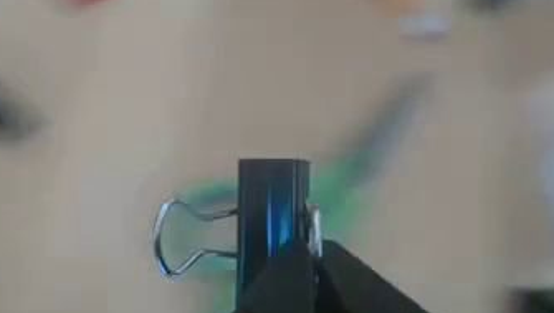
Which one is more distant from the lens: pixel (x=131, y=153) or pixel (x=457, y=298)?
=> pixel (x=457, y=298)
More than 10 inches between the camera and pixel (x=50, y=254)? True or false?
=> false
I'd like the distance from the camera to pixel (x=181, y=312). Report lengths in inches. Roughly is fine.
=> 8 inches
